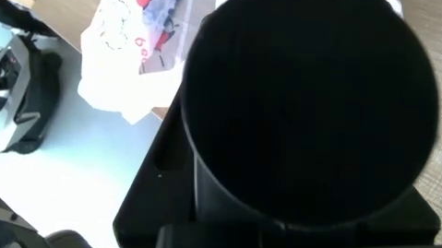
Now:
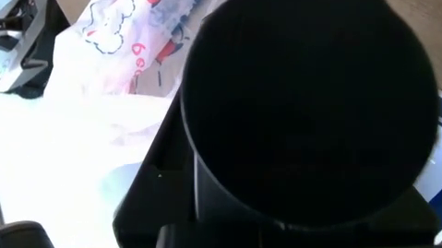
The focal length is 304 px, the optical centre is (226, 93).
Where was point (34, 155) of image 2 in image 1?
[43, 206]
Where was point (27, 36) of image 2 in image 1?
[15, 92]
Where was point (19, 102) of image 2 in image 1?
[19, 158]
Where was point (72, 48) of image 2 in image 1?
[92, 47]
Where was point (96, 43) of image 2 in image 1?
[107, 42]
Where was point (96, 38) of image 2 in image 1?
[106, 38]
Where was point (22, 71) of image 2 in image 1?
[16, 127]
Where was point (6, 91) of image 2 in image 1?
[4, 150]
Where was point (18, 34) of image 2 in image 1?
[6, 93]
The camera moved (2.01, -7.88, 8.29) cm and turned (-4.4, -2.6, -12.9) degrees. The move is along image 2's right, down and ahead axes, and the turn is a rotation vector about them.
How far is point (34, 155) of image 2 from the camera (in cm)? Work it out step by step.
Same point in image 1: (43, 206)
Lens distortion: small
Corrected for the turn = (43, 206) rotated by (4.4, 2.6, 12.9) degrees = (48, 138)
Parallax in y = 138 - 155 = -17 px
Pixels from centre = 138 - 93 = 45 px
Depth = (focal length * move down - pixels from centre * move ahead) / parallax = (304 * (-7.88) - 45 * 8.29) / (-17) = (-2395.52 - 373.05) / (-17) = -2768.57 / (-17) = 162.9 cm
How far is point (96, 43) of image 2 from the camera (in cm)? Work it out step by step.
Same point in image 1: (107, 42)
Lens distortion: small
Corrected for the turn = (107, 42) rotated by (4.4, 2.6, 12.9) degrees = (137, -5)
Parallax in y = -5 - 43 = -48 px
Pixels from centre = -5 - 93 = -98 px
Depth = (focal length * move down - pixels from centre * move ahead) / parallax = (304 * (-7.88) - (-98) * 8.29) / (-48) = (-2395.52 - (-812.42)) / (-48) = -1583.1 / (-48) = 33.0 cm
